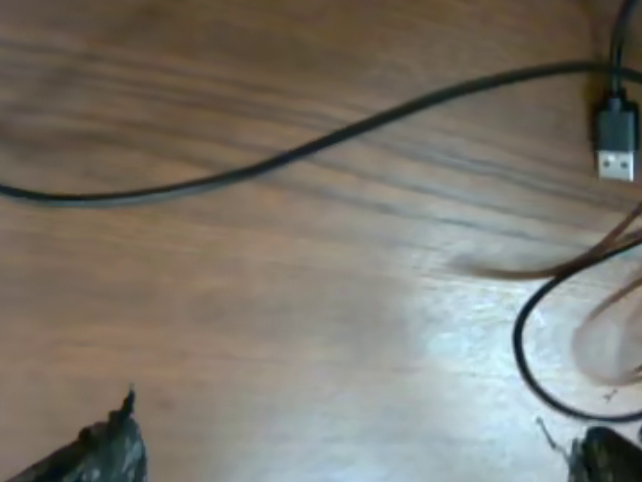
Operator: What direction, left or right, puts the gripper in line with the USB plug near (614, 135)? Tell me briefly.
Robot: To bring the tool in line with the USB plug near (614, 135), nudge it right.
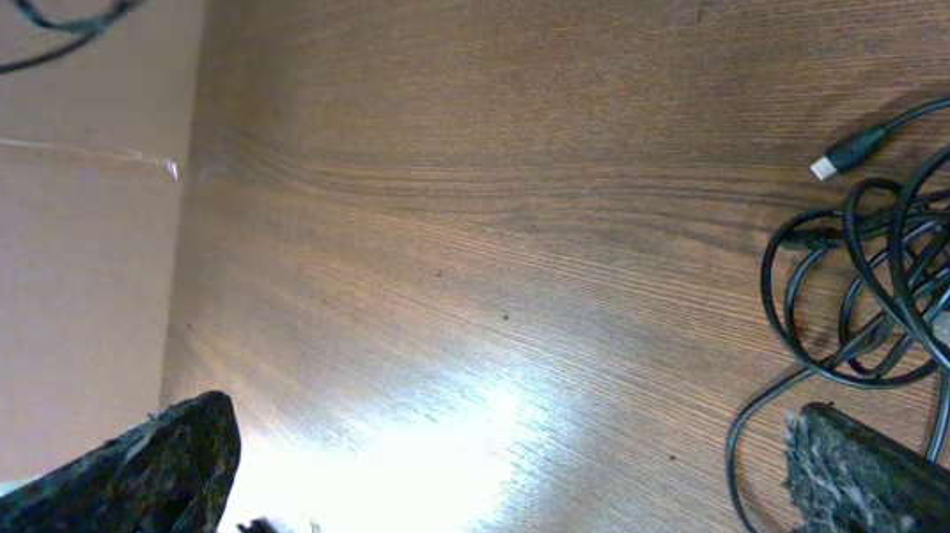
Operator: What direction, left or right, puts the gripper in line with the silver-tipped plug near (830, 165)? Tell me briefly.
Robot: To bring the tool in line with the silver-tipped plug near (830, 165), nudge it right.
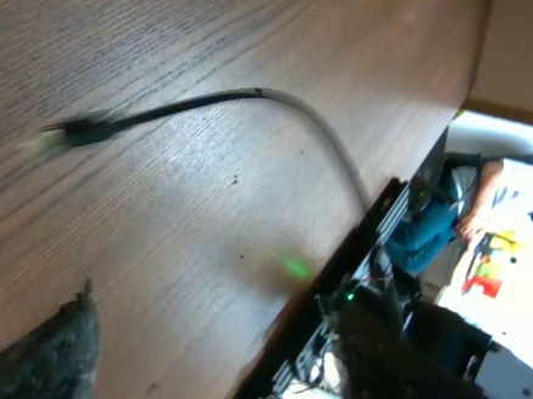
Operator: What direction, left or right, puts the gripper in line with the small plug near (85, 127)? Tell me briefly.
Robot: To bring the tool in line with the small plug near (85, 127), nudge it left.
